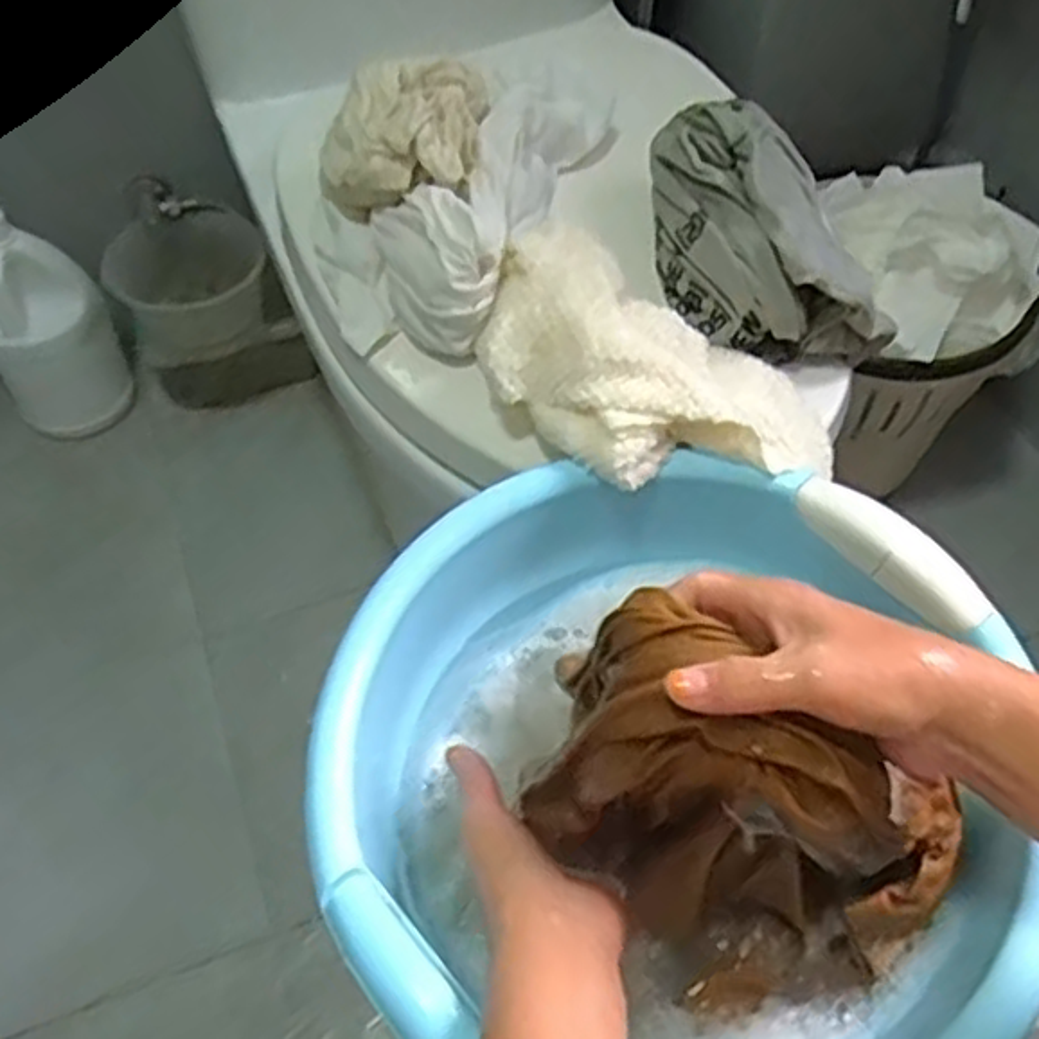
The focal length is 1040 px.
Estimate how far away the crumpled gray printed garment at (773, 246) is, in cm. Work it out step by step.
Opposite edges: (701, 102), (848, 364)
Actual size ≈ 18.5 cm
Apparent size = √((848 − 701)² + (364 − 102)²) = 300 px
Depth = focal length × actual size / apparent size = 1040 × 18.5 / 300 = 64.1 cm
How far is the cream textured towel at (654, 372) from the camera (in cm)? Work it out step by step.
Opposite edges: (511, 247), (831, 476)
Actual size ≈ 22.3 cm
Apparent size = √((831 − 511)² + (476 − 247)²) = 393 px
Depth = focal length × actual size / apparent size = 1040 × 22.3 / 393 = 59.0 cm
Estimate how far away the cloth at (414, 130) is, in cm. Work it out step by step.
Opposite edges: (324, 140), (477, 140)
Actual size ≈ 9.8 cm
Apparent size = 477 − 324 = 153 px
Depth = focal length × actual size / apparent size = 1040 × 9.8 / 153 = 66.6 cm
